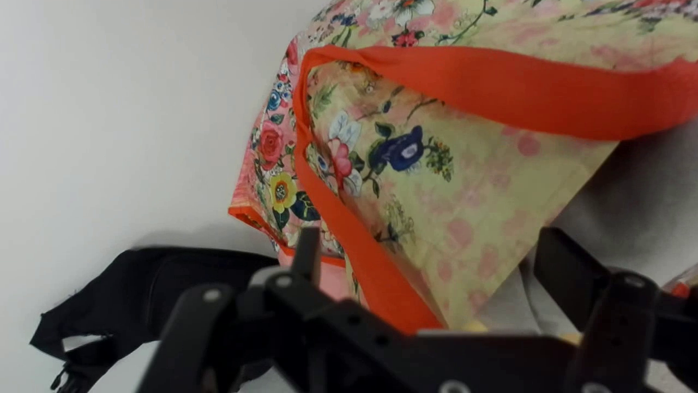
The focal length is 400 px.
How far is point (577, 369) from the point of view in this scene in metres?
0.075

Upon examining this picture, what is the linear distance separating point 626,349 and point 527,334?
2.1 cm

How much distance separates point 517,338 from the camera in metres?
0.095

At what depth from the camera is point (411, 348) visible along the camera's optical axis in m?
0.082

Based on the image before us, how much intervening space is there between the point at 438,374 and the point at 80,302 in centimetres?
57.8

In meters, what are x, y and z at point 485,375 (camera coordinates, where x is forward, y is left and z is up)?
(0.083, -0.028, -0.037)

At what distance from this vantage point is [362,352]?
0.081 m

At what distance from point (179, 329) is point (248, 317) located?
0.020m

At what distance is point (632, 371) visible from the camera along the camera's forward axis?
0.074 m

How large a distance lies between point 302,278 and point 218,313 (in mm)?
26

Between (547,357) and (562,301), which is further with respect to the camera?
(562,301)

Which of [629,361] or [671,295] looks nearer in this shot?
[629,361]

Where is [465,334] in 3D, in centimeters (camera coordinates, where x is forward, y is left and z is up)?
(9.6, -2.7, -3.3)

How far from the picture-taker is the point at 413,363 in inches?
2.98

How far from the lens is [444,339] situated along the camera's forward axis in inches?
3.71

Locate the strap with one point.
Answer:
(359, 245)

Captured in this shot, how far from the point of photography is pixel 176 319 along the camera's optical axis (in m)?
0.098

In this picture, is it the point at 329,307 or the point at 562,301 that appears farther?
the point at 562,301
